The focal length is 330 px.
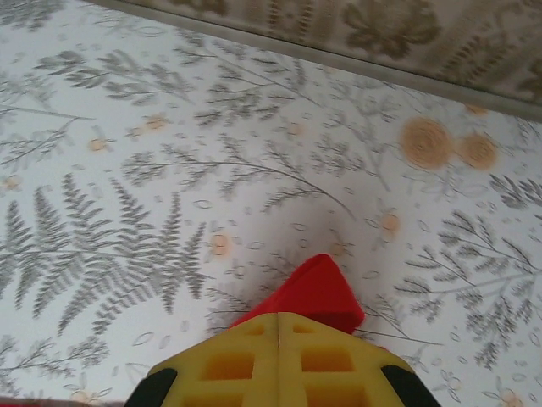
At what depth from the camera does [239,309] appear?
21.3 centimetres

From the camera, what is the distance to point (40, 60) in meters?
0.230

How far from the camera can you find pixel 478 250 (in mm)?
231

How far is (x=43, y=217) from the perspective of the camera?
0.213 m

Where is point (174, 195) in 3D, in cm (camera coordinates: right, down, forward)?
(-6.7, -0.5, 22.2)

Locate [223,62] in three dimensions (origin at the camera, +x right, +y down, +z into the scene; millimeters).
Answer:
(-37, -103, 240)

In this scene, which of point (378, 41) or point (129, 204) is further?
point (378, 41)

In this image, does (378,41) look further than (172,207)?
Yes

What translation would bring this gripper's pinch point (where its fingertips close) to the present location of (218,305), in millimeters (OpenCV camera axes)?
(-36, 30, 119)

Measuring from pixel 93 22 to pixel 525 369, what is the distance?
1.268ft

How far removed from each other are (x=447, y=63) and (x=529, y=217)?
130 mm

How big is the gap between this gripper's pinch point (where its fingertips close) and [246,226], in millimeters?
132

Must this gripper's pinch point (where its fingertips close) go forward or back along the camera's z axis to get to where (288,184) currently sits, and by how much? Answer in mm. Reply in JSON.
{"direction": "forward", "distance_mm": 136}

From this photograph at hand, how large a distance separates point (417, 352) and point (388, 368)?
18.4 centimetres

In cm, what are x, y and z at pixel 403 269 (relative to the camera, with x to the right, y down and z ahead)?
(8.9, 4.5, 22.5)

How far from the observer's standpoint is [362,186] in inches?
9.15

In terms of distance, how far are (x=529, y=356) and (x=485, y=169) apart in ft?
0.431

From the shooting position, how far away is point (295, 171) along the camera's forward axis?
0.231 metres

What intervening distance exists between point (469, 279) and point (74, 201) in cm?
27.3

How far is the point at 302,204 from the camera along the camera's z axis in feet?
0.746

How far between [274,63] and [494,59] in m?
0.160

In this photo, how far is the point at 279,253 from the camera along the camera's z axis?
22.0cm

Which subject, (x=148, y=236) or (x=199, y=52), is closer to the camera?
(x=148, y=236)

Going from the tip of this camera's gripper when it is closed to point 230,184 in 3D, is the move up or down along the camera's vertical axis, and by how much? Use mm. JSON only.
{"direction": "up", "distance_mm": 48}

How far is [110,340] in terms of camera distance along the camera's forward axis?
20.4 centimetres
